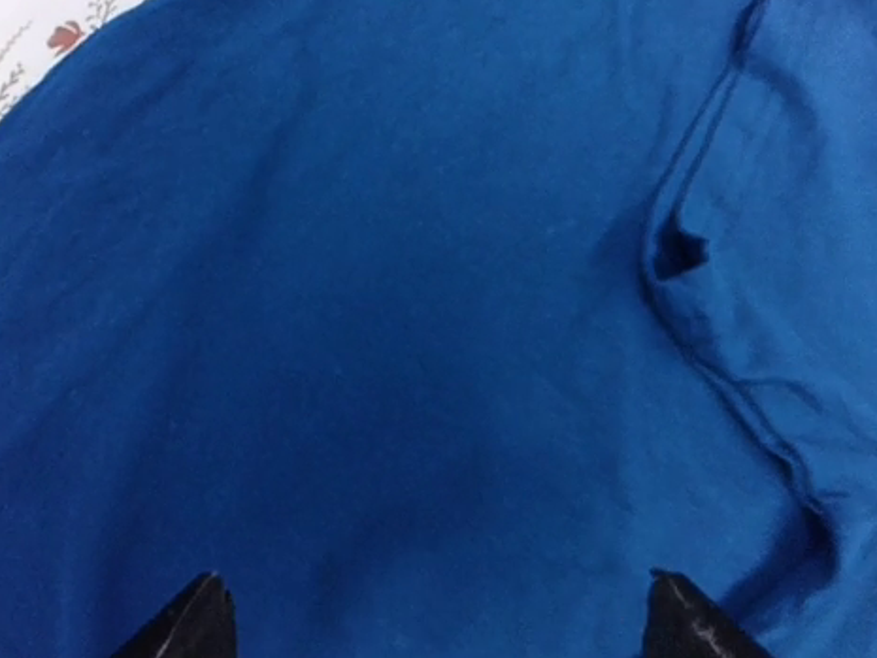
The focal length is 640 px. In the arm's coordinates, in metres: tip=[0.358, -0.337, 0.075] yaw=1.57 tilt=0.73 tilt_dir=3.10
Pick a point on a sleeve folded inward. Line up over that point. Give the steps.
Sleeve folded inward: pixel (821, 255)
Spot straight below the gripper: (432, 555)
Gap right in the image ≈ 0.122 m
Gap up in the image ≈ 0.081 m
Image right, in the arm's axes = (cos(yaw), sin(yaw)) = (cos(1.57), sin(1.57)) = (0.001, 1.000)
Image up, in the arm's axes = (-sin(yaw), cos(yaw)) = (-1.000, 0.001)
Move = gap right × image right + gap up × image up = 0.122 × (0.001, 1.000) + 0.081 × (-1.000, 0.001) = (-0.081, 0.122) m
Goal = tip + move = (0.358, -0.337) + (-0.081, 0.122) = (0.277, -0.215) m
Length of the move = √((-0.081)² + 0.122²) = 0.146 m
Already lined up (within 0.02 m)? 0.146 ≥ 0.02, so no
